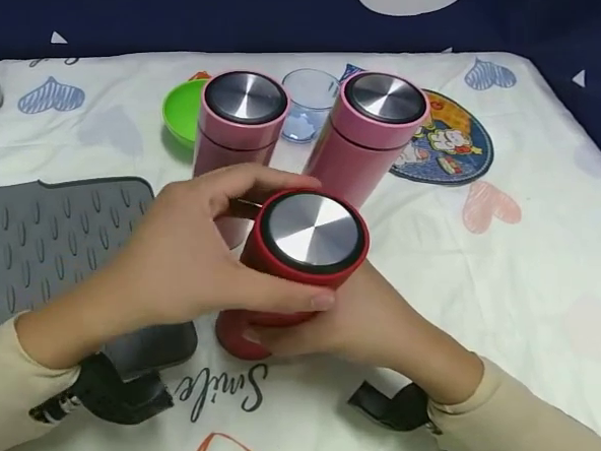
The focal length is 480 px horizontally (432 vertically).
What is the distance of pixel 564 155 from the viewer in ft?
2.25

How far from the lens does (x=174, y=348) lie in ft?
1.40

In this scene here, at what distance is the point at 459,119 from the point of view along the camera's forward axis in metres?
0.68

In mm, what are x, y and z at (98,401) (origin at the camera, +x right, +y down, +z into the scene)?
(-118, 115, 274)

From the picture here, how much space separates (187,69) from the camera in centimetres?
64.2

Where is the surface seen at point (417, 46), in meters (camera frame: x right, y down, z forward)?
(0.174, -0.302, 0.751)

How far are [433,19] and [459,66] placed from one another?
0.285 feet

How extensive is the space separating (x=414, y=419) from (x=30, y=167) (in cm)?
45.0

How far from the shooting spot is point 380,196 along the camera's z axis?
0.58 metres

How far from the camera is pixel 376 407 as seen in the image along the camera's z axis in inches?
15.79

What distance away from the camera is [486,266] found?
1.855ft

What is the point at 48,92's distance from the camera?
544 mm

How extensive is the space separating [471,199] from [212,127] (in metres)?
0.38

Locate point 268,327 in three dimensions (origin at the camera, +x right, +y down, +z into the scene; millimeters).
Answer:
(-23, 78, 344)

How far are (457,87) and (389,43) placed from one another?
123mm

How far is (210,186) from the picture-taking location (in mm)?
259
